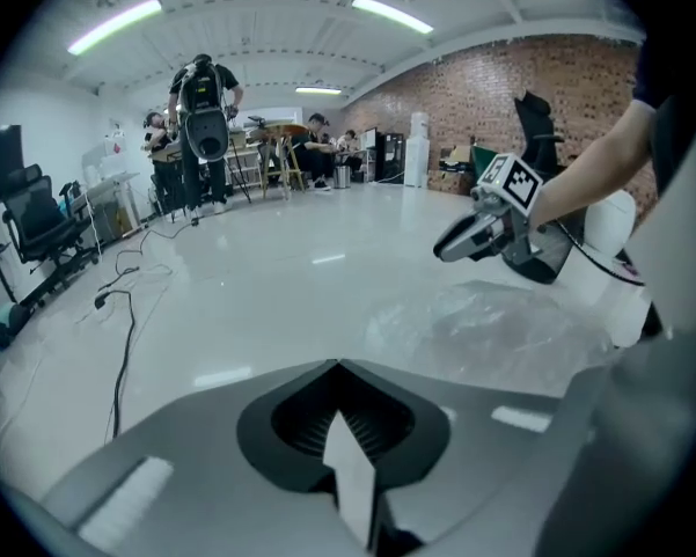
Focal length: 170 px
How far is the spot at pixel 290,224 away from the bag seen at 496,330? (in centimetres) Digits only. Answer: 82.5
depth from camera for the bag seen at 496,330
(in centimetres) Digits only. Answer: 24.2
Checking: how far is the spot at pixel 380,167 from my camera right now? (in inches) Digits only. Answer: 137.7
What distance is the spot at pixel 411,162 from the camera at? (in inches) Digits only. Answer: 105.0
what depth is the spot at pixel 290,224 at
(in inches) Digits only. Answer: 30.7
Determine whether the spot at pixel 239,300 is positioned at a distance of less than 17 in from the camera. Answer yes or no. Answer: Yes.
